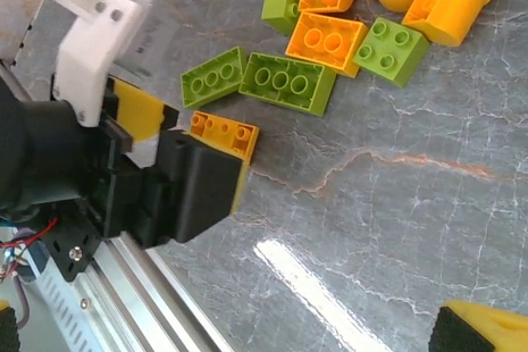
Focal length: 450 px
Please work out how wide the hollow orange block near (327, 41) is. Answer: Roughly 3.1 centimetres.
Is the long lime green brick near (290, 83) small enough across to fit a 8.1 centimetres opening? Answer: Yes.
